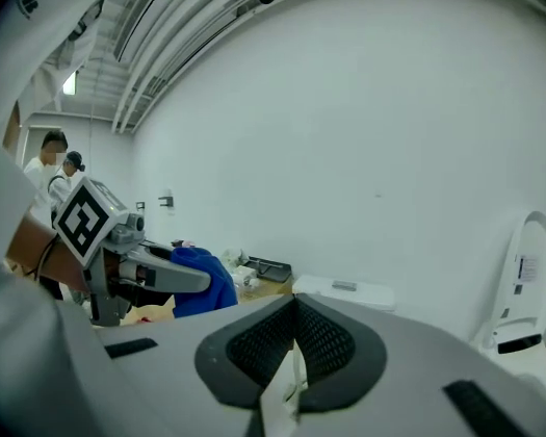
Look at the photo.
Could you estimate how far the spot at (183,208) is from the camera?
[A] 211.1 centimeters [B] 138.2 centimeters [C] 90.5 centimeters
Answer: [B]
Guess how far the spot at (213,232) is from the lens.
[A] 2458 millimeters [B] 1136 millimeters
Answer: [B]
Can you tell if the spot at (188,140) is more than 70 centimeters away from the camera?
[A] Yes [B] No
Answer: [A]
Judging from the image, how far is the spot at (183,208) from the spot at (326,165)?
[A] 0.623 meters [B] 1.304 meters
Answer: [B]
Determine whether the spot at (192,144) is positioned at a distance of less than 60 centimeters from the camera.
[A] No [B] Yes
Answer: [A]
